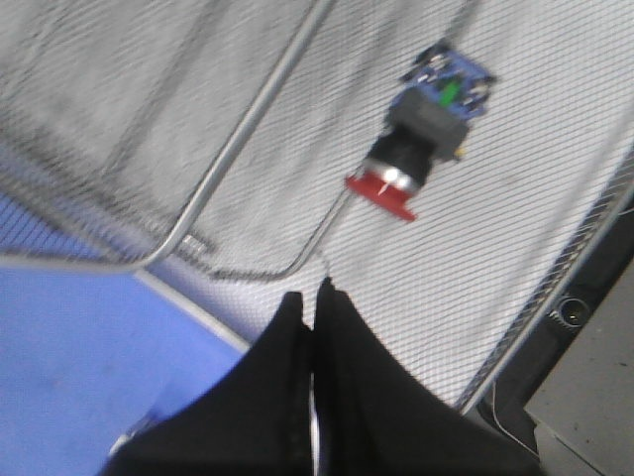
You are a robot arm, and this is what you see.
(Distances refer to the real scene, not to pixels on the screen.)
Prompt: Estimate the distance that separates pixel (539, 50) and pixel (180, 99).
Response: 244 mm

Prompt: Distance between pixel (23, 413) and pixel (142, 150) please
Response: 214 mm

Prompt: From where this photo was taken, how far away is pixel (242, 159)?
Response: 342 mm

Prompt: please estimate depth for pixel (23, 413)
Response: 362 mm

Prompt: distance camera pixel (539, 50)
Response: 317 mm

Prompt: Which is at less depth: pixel (142, 150) or pixel (337, 378)?
Response: pixel (337, 378)

Prompt: Can you tell if pixel (529, 136) is more than 160 mm away from the camera? Yes or no?
Response: yes

Prompt: Calculate the distance from pixel (242, 159) to pixel (337, 378).
Response: 276 mm

